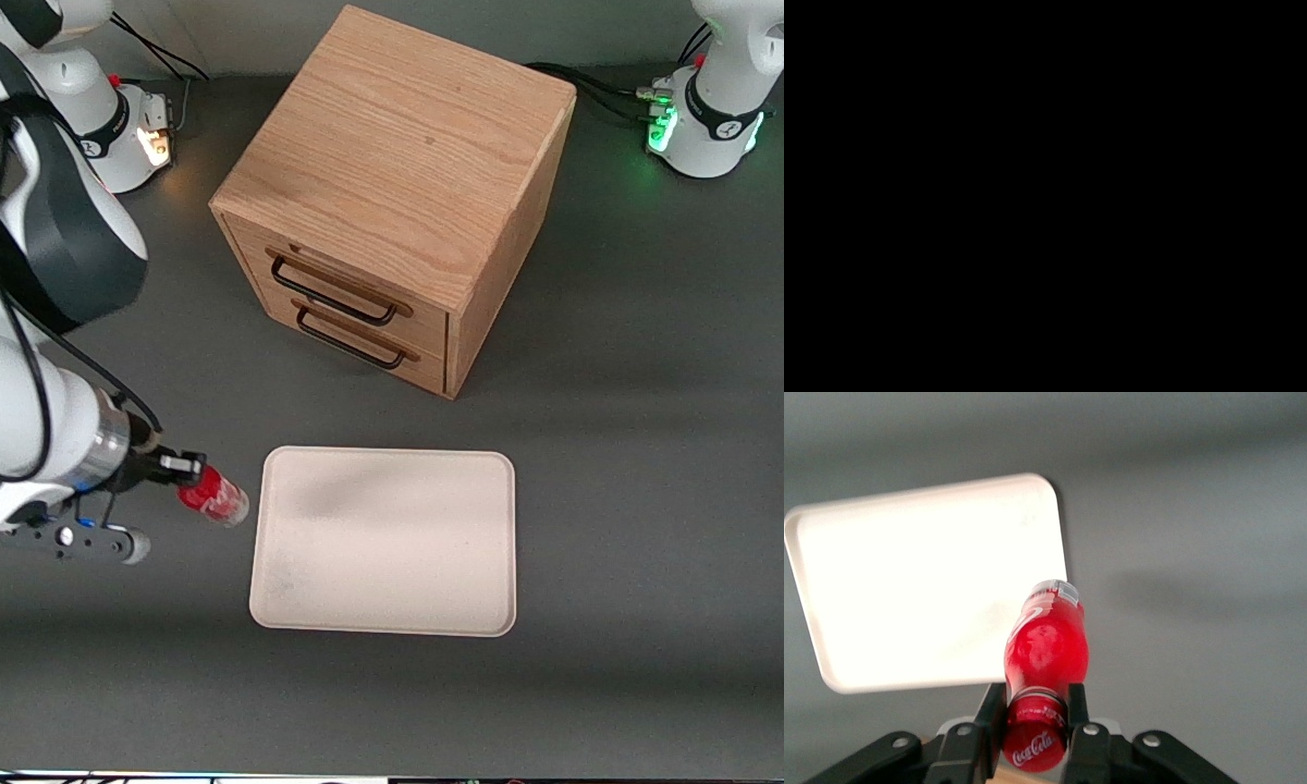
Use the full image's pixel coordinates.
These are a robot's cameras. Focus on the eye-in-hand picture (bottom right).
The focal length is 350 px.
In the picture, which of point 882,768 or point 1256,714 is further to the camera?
point 1256,714

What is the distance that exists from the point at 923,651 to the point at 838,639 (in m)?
0.128

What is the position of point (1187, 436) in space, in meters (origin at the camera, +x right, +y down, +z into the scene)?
(0.171, -0.183, 0.410)

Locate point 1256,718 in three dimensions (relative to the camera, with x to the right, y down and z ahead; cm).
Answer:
(29.6, 18.3, 47.8)

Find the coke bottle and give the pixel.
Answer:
(1047, 656)

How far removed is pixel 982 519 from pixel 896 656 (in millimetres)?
238

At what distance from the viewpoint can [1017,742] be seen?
134 millimetres

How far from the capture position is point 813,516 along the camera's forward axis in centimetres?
47.4

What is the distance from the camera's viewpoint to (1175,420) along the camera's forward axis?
0.407m

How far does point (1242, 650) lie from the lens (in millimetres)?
460

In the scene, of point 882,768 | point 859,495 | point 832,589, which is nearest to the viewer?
point 882,768

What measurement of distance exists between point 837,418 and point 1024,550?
0.290 meters

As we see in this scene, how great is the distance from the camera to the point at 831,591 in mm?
495

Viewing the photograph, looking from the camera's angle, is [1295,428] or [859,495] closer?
[1295,428]

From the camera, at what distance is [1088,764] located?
0.282 feet

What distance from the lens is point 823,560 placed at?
19.13 inches

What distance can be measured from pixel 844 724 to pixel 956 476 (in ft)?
1.365

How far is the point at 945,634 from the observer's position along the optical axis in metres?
0.493
